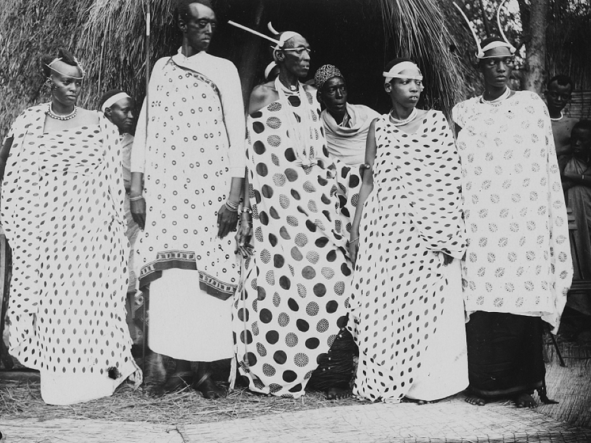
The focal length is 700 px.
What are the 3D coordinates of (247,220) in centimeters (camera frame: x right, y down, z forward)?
(-30, -1, 437)

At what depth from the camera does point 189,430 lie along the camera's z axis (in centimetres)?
407

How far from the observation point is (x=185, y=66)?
4.32m

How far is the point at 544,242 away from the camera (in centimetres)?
444

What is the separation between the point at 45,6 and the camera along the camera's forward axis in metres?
4.36

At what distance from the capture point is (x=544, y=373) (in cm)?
445

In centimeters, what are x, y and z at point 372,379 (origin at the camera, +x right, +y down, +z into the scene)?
(48, 99, 439)

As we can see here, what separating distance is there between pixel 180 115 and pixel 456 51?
184 cm

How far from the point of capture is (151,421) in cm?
413

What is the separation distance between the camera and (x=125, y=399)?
4.25 meters

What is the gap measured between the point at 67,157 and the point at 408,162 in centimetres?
212

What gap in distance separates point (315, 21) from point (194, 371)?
7.72ft

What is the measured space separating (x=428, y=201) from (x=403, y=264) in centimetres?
42

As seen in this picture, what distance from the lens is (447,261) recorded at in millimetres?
4436

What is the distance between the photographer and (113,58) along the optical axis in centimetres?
441

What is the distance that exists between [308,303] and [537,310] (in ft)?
4.67

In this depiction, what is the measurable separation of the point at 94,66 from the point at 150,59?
0.36 m

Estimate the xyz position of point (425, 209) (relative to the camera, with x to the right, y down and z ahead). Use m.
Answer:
(0.81, -0.08, 4.38)
